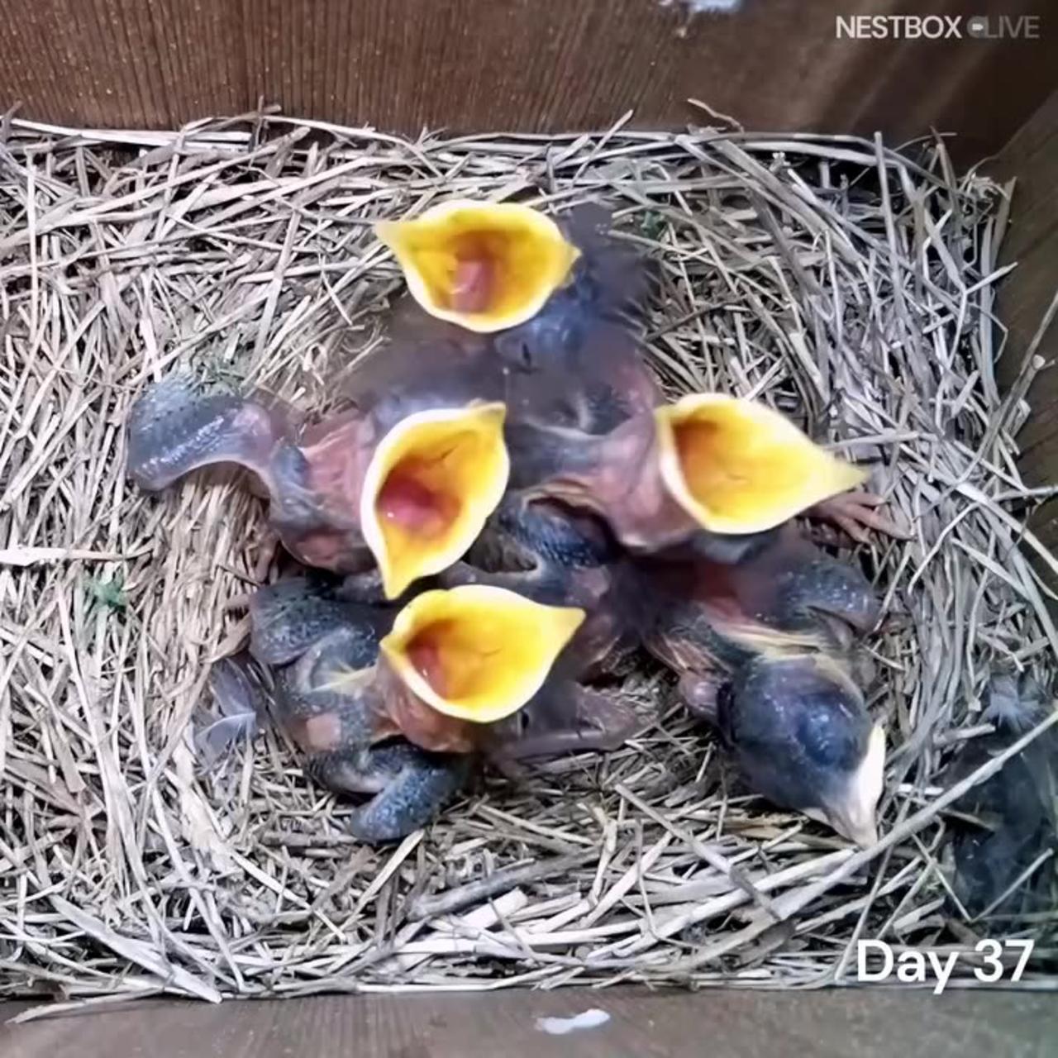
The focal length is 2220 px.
The estimated depth of the sleeping chick at (778, 672) from the camera is 240 mm.
Seen from the camera, the baby bird at (691, 476) lies at a depth of 226 mm.
Pixel (141, 463) lies at a distance from the sleeping chick at (778, 672) of about 74 mm.
The distance from the white droppings at (574, 1022) to the baby bird at (691, 476) is 56 mm.
In camera coordinates, the white droppings at (574, 1022) has a depth of 224 mm.
Going straight from pixel (269, 118) to pixel (518, 405) covers 46 mm.
